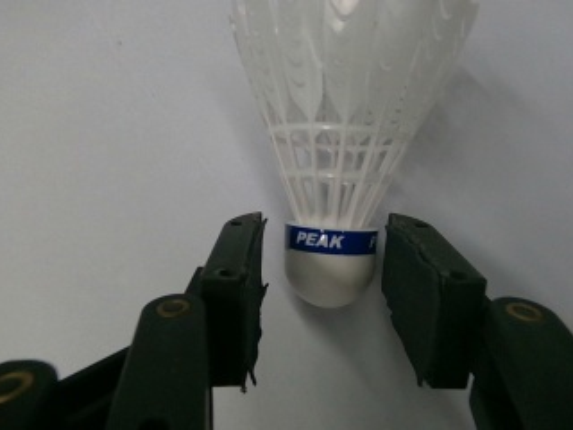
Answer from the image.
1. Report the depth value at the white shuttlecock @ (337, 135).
Its depth is about 7.6 centimetres.
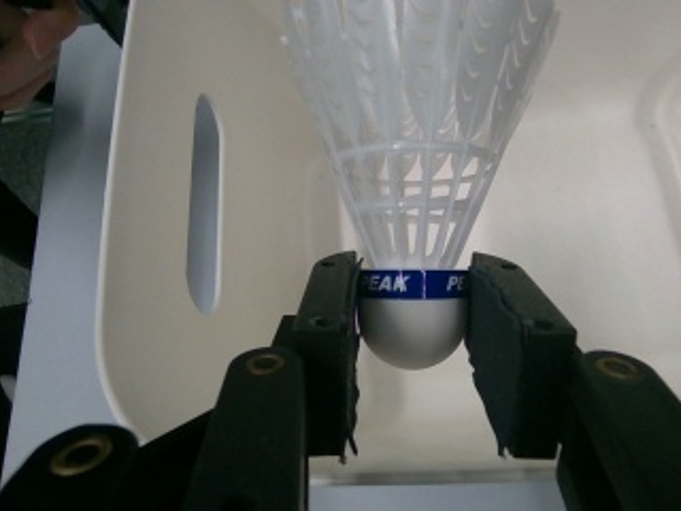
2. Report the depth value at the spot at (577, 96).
Its depth is about 25.1 centimetres.
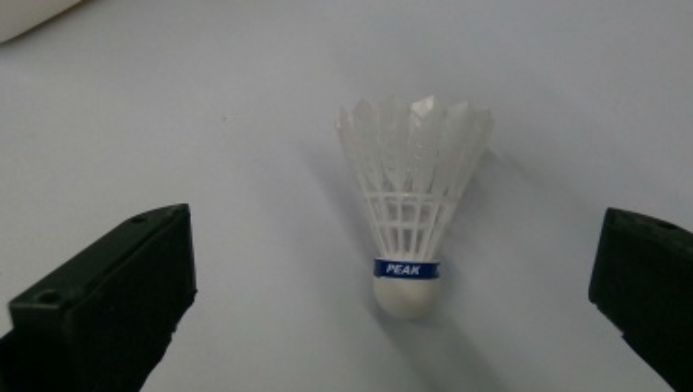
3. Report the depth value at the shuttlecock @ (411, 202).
Its depth is about 14.4 centimetres.
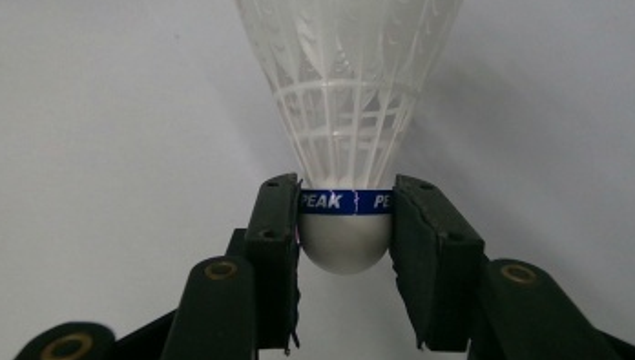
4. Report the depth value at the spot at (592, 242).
Its depth is about 13.1 centimetres.
